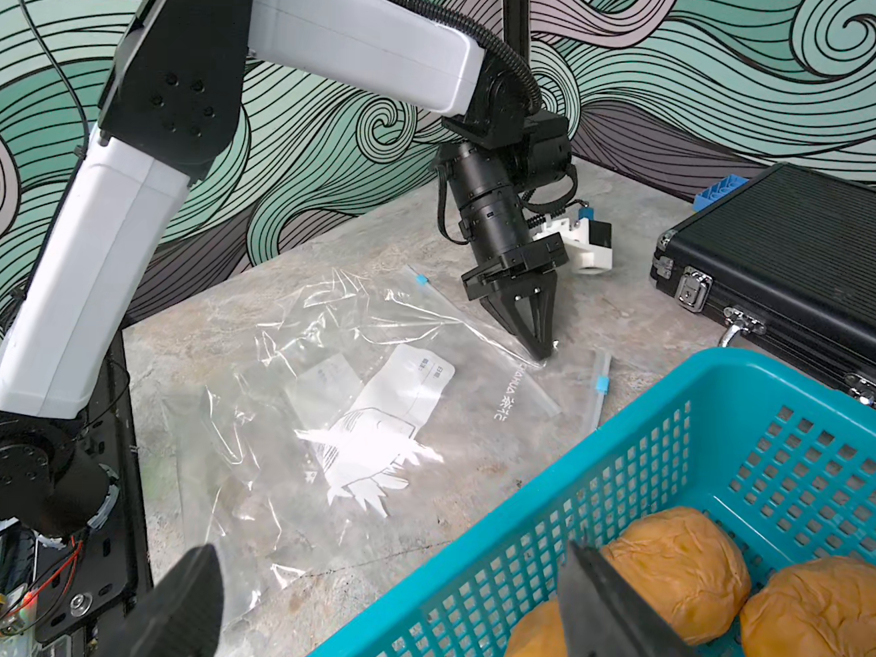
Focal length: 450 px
Compute the distance along the gripper's forward axis from the finger tips to the teal basket seen at (739,441).
A) 18.2 centimetres B) 9.3 centimetres C) 2.5 centimetres D) 4.8 centimetres
A
How far do I need to slide sideways to line up with the teal basket seen at (739,441)?
A) 23.6 centimetres right B) 23.6 centimetres left
A
